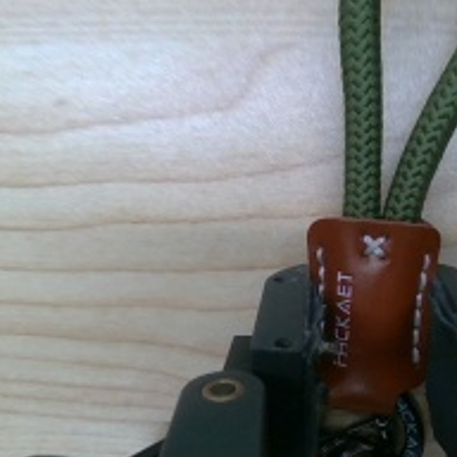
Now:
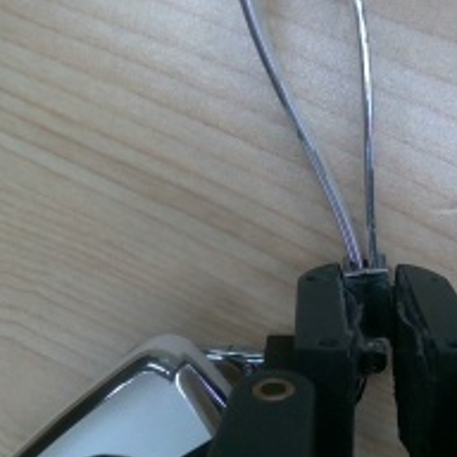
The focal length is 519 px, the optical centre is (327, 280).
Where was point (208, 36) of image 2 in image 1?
out of view
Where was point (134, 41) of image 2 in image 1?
out of view
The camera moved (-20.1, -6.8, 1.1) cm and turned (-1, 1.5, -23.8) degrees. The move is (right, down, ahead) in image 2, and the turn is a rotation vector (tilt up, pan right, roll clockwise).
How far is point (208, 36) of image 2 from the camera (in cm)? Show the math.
Match in image 1: out of view, so can't triangulate
Estimated depth ≈ 11.0 cm
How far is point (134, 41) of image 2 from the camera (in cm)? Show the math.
Match in image 1: out of view, so can't triangulate
Estimated depth ≈ 11.2 cm
